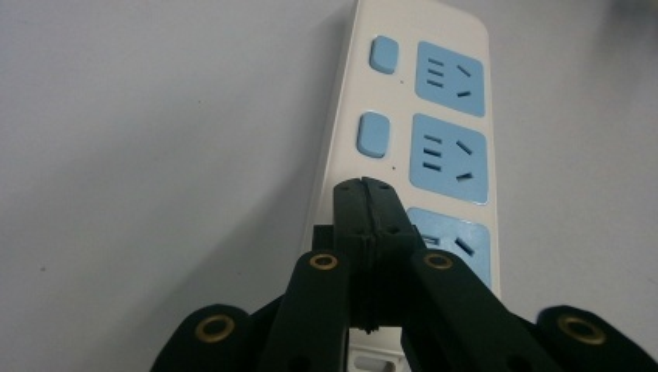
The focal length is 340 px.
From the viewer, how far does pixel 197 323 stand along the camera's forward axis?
0.06 m

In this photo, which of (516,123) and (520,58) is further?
(520,58)

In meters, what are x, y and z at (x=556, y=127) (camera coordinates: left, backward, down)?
(-0.138, -0.200, -0.035)

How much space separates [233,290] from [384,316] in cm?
6.4

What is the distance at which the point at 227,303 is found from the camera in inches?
4.71

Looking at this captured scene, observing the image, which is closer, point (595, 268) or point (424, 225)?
point (424, 225)

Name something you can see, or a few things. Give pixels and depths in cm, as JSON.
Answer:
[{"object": "white three-socket plastic power strip", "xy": [419, 140], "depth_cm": 13.3}]

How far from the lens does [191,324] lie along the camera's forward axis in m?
0.06

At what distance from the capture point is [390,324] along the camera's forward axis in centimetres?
8.0

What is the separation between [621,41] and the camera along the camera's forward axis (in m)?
0.26

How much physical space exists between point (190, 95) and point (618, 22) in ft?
1.09

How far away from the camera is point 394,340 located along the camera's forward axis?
8.8 centimetres

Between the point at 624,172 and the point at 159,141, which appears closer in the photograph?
the point at 159,141

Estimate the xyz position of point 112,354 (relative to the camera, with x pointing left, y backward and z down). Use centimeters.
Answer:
(6.8, -10.5, 5.4)

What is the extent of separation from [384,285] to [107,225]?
0.331 ft

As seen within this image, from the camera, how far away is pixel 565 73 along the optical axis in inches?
8.82

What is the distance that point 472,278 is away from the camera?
0.06 m

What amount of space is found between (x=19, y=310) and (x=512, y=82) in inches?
10.05
